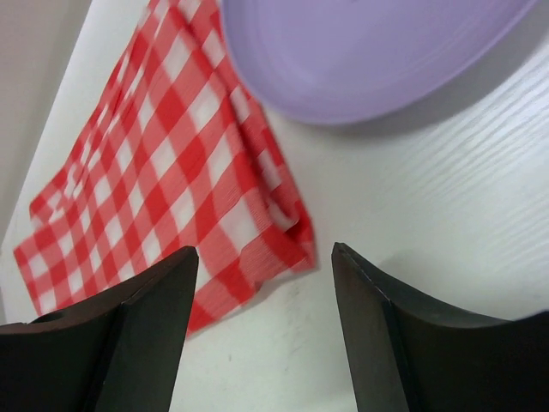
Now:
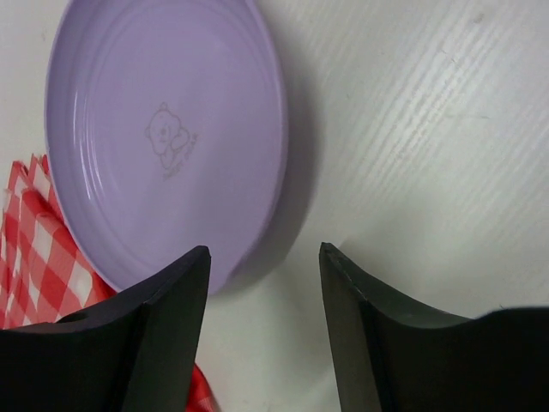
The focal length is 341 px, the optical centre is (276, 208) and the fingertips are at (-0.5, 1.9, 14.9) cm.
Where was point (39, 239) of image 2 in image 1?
[173, 56]
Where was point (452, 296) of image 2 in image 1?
out of view
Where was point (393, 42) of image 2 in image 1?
out of view
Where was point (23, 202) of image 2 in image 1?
[167, 17]
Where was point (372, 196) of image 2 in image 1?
out of view
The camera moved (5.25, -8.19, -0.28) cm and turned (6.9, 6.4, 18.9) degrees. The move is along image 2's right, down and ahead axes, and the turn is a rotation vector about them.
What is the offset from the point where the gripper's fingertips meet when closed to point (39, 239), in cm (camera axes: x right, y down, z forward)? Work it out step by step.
In image 1: (173, 56)
Lens distortion: small
Without the rotation = (173, 56) rotated by (-6.9, -6.4, -18.9) degrees = (97, 144)
Disparity in y = 144 - 239 = -95 px
Pixels from centre = 144 - 208 = -64 px
Depth = (focal length * move down - pixels from centre * move ahead) / disparity = (341 * (-8.19) - (-64) * (-0.28)) / (-95) = (-2792.79 - 17.92) / (-95) = -2810.71 / (-95) = 29.6 cm
Right of the camera ~ -20.9 cm
Down from the camera ~ 2.8 cm
Offset = (right, down, depth) - fingertips = (-20.9, 2.8, 29.6) - (-0.5, 1.9, 14.9) = (-20.4, 0.9, 14.7) cm
Would closing now pinch that exact spot? no
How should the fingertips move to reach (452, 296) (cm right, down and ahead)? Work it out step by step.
In image 1: out of view, so can't triangulate
Depth ~ 13.8 cm
Right of the camera = (x - centre x) * depth / focal length = (452 - 276) * 13.8 / 341 = 7.1 cm
Down from the camera = (y - centre y) * depth / focal length = (296 - 208) * 13.8 / 341 = 3.6 cm
Offset = (right, down, depth) - fingertips = (7.1, 3.6, 13.8) - (-0.5, 1.9, 14.9) = (7.6, 1.7, -1.1) cm
Would closing now pinch that exact spot? no
